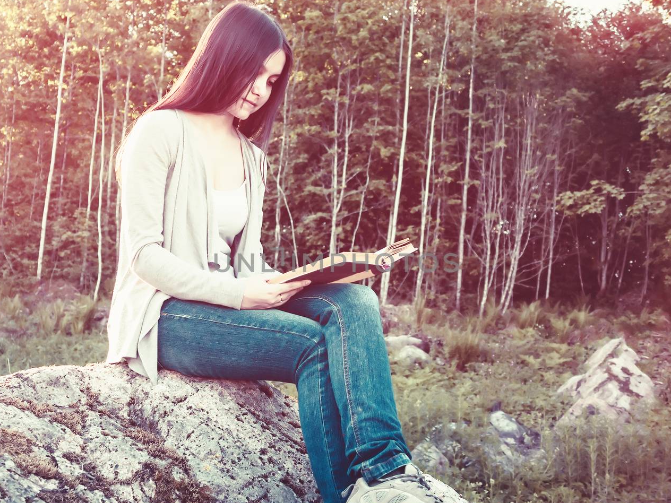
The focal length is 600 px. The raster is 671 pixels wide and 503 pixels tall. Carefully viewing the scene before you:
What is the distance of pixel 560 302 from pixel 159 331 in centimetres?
1128

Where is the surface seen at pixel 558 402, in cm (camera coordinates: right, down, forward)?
(202, 137, 542)

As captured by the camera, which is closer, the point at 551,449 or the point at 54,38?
the point at 551,449

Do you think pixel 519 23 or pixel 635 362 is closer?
pixel 635 362

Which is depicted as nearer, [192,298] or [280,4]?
[192,298]

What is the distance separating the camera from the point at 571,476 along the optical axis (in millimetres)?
3670

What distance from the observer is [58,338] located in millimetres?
7927

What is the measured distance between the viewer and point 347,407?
1.63 metres

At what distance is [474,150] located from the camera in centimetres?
1189

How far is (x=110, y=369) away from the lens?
1988 mm

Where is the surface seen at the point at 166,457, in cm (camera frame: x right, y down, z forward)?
(-47, 58, 167)

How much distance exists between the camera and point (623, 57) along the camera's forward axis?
12.1m

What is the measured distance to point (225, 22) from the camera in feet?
6.82

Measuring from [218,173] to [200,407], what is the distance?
2.80 ft

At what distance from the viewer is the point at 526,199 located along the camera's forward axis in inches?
440

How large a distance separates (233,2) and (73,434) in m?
1.55

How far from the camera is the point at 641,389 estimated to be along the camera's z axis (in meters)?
5.27

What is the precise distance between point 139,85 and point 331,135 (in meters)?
5.20

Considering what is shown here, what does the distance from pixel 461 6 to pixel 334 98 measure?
115 inches

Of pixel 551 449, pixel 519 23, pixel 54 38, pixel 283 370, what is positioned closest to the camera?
pixel 283 370

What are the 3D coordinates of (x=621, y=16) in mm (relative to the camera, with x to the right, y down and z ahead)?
(5791, -4766, 12236)

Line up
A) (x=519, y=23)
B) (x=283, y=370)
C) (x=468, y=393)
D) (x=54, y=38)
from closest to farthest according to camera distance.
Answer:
(x=283, y=370) < (x=468, y=393) < (x=519, y=23) < (x=54, y=38)

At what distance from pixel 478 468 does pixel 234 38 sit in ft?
10.00
